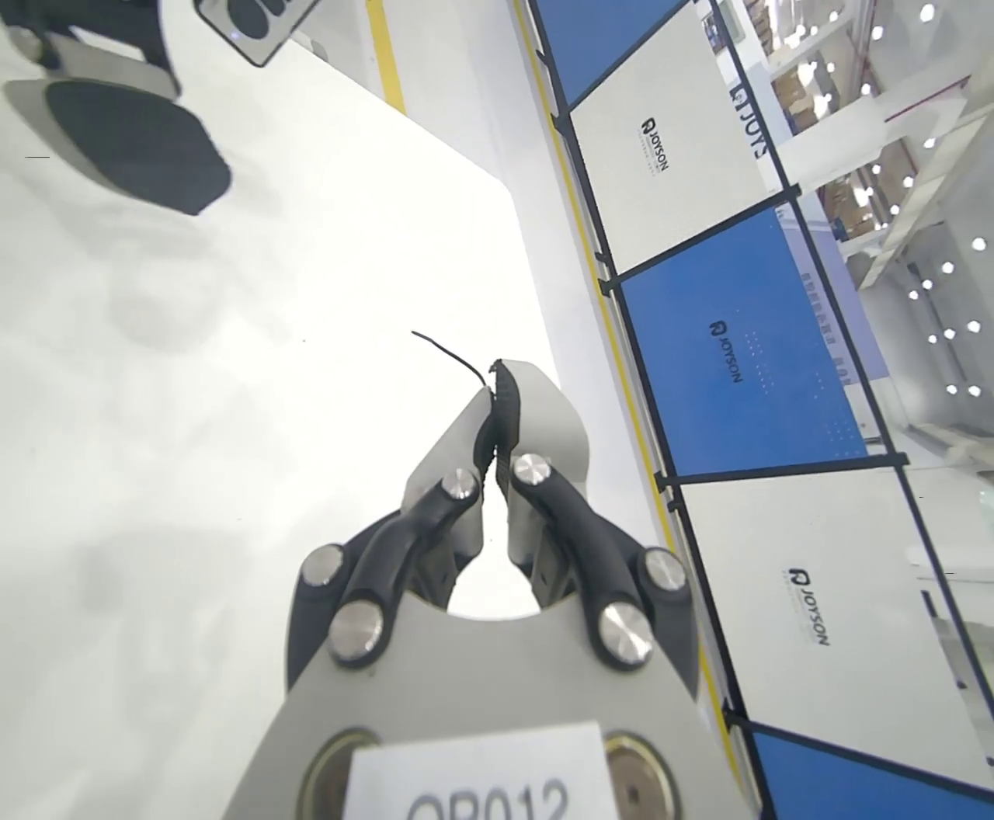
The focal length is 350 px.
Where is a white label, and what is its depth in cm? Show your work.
Location: (536, 773)
Edge pixels: (351, 771), (607, 771)
Apparent size = 607 - 351 = 256 px
True size ≈ 3.2 cm
Distance from the camera = focal length · true size / apparent size = 350 · 3.2 / 256 = 4.4 cm
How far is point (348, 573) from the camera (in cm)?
6.9
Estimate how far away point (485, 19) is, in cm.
202.9
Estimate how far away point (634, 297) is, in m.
2.115
